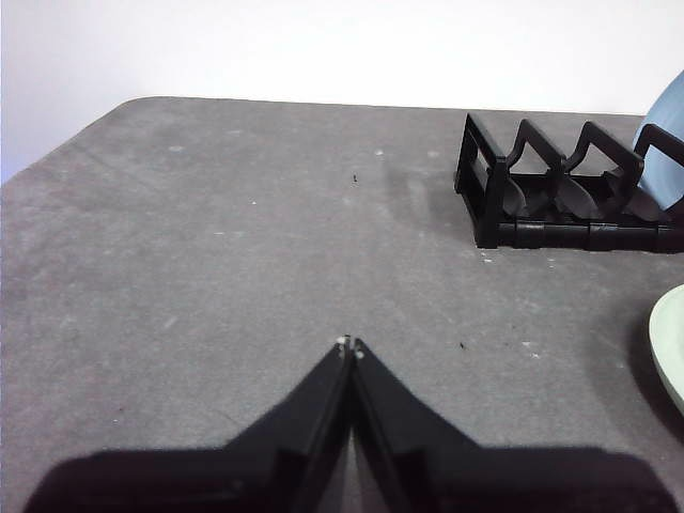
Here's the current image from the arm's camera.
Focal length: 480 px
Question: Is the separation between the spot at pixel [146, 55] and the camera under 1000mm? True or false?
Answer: true

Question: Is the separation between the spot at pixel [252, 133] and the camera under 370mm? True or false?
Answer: false

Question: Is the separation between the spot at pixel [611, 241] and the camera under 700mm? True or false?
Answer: true

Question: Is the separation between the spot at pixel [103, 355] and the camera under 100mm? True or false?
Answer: false

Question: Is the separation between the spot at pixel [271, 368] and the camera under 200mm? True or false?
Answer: false

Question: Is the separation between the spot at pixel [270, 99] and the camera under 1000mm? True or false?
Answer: true

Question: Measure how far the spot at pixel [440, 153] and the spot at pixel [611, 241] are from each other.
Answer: 240mm

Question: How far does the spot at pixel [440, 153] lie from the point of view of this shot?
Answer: 596mm

